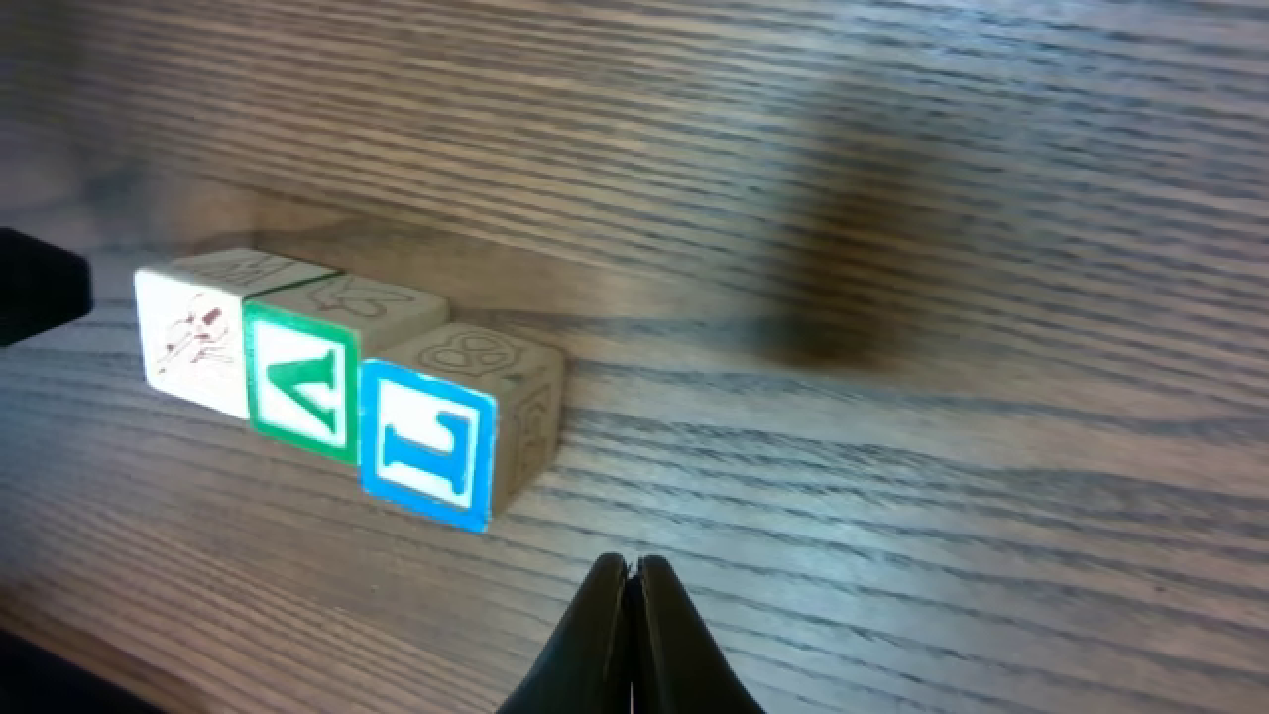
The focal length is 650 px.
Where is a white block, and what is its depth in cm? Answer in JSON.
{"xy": [195, 288], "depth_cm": 13.3}
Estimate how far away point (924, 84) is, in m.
0.106
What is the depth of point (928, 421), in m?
0.120
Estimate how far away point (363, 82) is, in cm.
14.0
